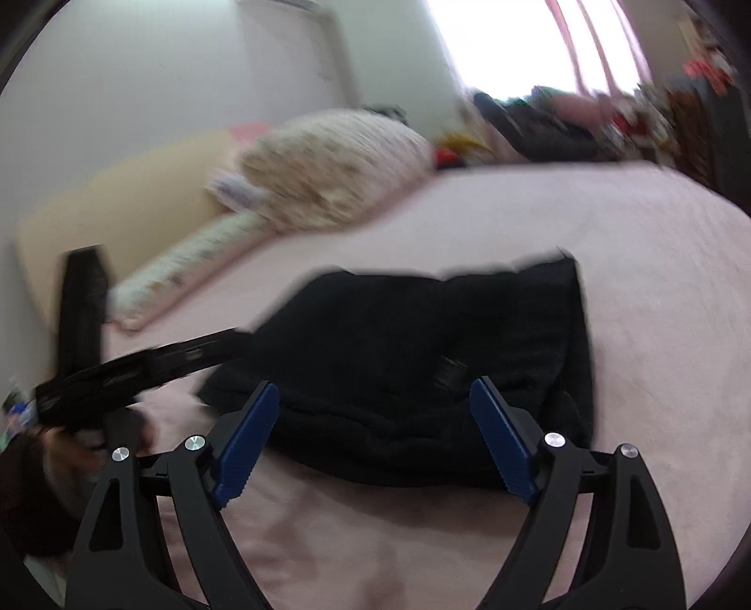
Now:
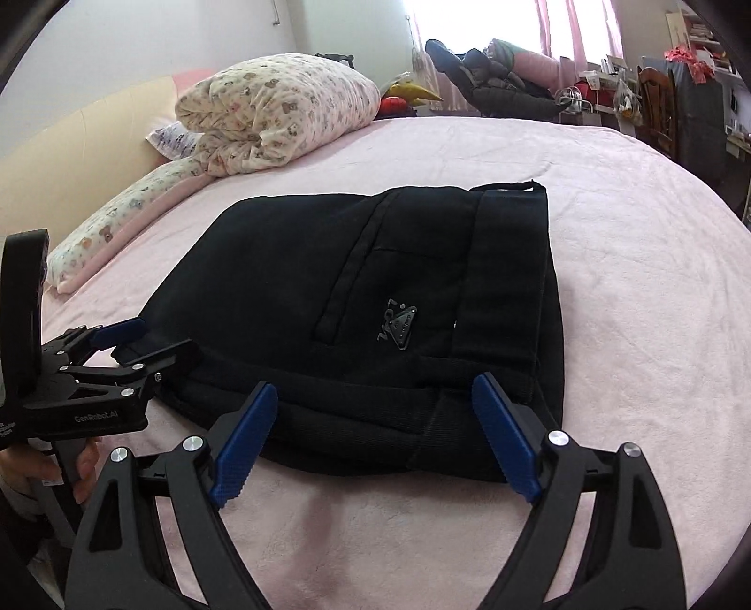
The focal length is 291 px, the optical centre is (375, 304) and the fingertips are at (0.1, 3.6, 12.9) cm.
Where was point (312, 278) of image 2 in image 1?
[384, 341]
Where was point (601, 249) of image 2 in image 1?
[637, 308]
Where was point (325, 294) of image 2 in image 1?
[394, 355]
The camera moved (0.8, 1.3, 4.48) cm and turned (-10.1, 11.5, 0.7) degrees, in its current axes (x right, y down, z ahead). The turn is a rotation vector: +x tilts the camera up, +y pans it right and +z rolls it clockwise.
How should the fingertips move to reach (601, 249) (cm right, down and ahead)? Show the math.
In image 1: (637, 308)
Lens distortion: too large to triangulate
Estimated depth ~ 21.9 cm
Right of the camera ~ 22.3 cm
Down from the camera ~ -5.4 cm
From the fingertips = (right, down, depth) - fingertips = (22.3, -5.4, 21.9) - (0.1, 3.6, 12.9) = (22.2, -9.0, 9.0) cm
Is that point where the fingertips would close? no
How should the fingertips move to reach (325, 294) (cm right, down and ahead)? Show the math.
In image 1: (394, 355)
Lens distortion: too large to triangulate
Estimated depth ~ 16.7 cm
Right of the camera = (x - centre x) * depth / focal length = (325 - 375) * 16.7 / 291 = -2.9 cm
Down from the camera = (y - centre y) * depth / focal length = (294 - 304) * 16.7 / 291 = -0.6 cm
From the fingertips = (right, down, depth) - fingertips = (-2.9, -0.6, 16.7) - (0.1, 3.6, 12.9) = (-3.0, -4.2, 3.8) cm
Is that point where the fingertips would close? no
